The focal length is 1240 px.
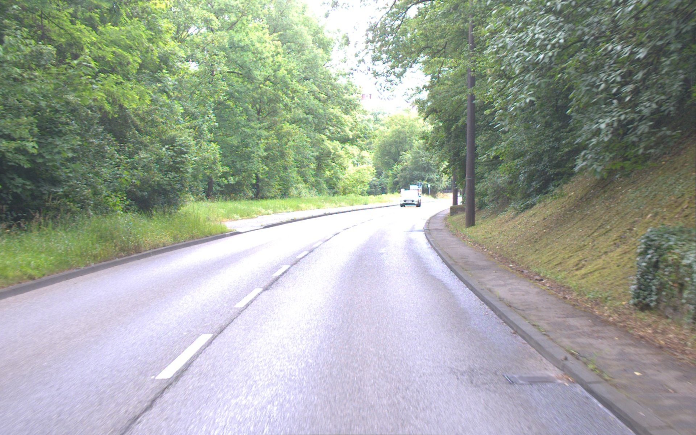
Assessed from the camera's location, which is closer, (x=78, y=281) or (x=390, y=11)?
(x=78, y=281)

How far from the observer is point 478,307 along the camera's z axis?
16849 mm

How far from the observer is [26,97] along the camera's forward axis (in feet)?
77.2

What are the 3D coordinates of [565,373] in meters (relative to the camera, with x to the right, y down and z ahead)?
(1.87, 1.36, 10.58)

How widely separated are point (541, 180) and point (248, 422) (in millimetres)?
31196

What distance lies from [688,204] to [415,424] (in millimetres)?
11861

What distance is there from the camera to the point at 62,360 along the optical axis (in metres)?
11.1

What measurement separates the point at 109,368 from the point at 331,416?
288 centimetres

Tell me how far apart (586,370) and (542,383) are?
38 centimetres

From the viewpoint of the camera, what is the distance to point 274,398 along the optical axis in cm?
915

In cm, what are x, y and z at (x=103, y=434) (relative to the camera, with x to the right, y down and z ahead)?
(-151, 137, 771)

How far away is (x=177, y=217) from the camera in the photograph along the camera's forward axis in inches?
1381

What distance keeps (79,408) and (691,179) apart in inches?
568

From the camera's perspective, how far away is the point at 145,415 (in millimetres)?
8497

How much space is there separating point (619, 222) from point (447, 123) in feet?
121

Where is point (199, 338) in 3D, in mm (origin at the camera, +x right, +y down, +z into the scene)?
(-1512, 1289, 12832)

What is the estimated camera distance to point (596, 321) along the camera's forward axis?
1380 centimetres

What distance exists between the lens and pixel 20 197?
76.5 ft

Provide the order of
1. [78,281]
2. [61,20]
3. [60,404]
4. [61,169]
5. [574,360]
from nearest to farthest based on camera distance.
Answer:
[60,404], [574,360], [78,281], [61,169], [61,20]

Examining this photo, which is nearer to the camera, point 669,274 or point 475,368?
point 475,368

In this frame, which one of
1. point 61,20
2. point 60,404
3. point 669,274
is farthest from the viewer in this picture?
point 61,20

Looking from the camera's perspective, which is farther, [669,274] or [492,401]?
[669,274]

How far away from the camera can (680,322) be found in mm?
12816
